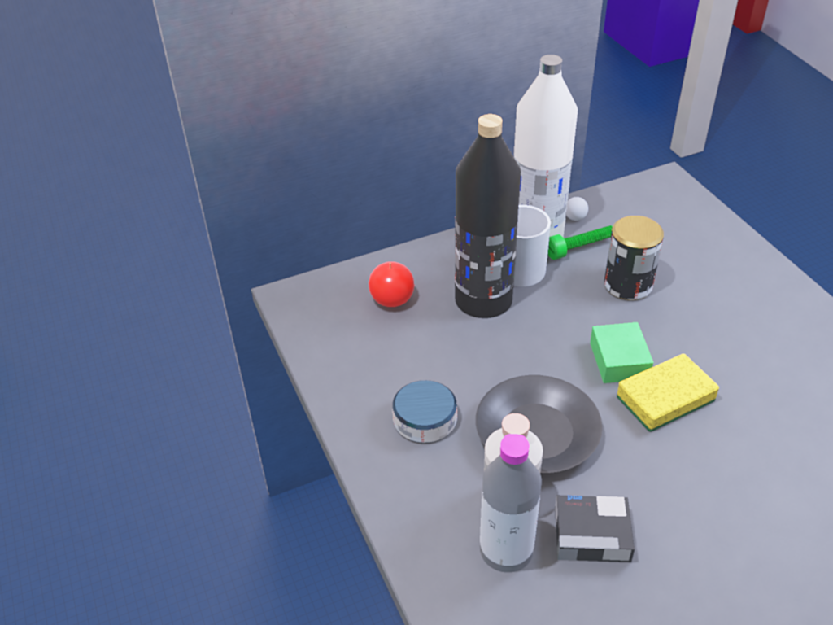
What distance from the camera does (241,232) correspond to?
1702 millimetres

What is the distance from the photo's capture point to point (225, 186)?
162.5 cm

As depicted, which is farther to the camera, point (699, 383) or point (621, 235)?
point (621, 235)

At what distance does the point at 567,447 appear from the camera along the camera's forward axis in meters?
1.17

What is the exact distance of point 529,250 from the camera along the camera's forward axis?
1.35m

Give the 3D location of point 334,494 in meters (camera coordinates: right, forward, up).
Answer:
(-0.203, 2.251, -0.451)

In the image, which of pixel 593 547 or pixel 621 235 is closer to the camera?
pixel 593 547

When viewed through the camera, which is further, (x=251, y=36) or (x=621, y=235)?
(x=251, y=36)

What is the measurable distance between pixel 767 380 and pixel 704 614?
0.38 m

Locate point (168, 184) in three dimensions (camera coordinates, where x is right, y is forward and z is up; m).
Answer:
(-0.880, 3.226, 0.455)

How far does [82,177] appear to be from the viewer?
3.27 metres

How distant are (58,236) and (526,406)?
7.486ft

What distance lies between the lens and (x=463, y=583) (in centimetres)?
103.6

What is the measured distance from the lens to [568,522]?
1057 millimetres

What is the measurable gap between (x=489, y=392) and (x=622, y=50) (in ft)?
9.89

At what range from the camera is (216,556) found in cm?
213.2

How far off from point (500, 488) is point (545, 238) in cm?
51.0
